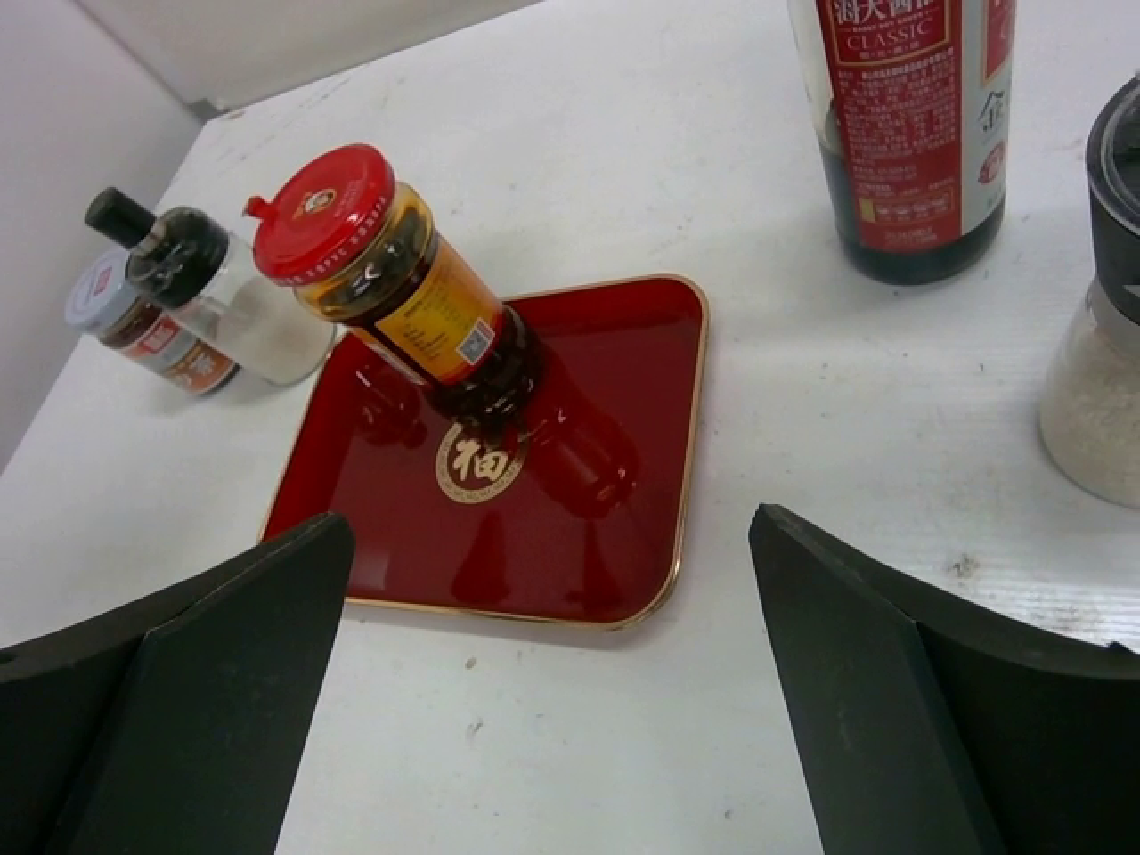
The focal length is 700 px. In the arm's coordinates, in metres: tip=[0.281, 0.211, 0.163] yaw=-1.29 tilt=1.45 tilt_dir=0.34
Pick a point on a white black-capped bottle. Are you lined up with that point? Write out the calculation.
White black-capped bottle: at (214, 294)
Going straight down, the gripper lands at: (738, 671)
Offset right in the image ≈ -0.244 m
Offset up in the image ≈ 0.217 m
Image right, in the arm's axes = (cos(yaw), sin(yaw)) = (cos(-1.29), sin(-1.29)) = (0.277, -0.961)
Image up, in the arm's axes = (-sin(yaw), cos(yaw)) = (0.961, 0.277)
Move = offset right × image right + offset up × image up = -0.244 × (0.277, -0.961) + 0.217 × (0.961, 0.277) = (0.141, 0.295) m
Target = tip + move = (0.281, 0.211) + (0.141, 0.295) = (0.422, 0.506) m
Length of the move = √(0.141² + 0.295²) = 0.327 m
Lined up (within 0.02 m)? 0.327 ≥ 0.02, so no
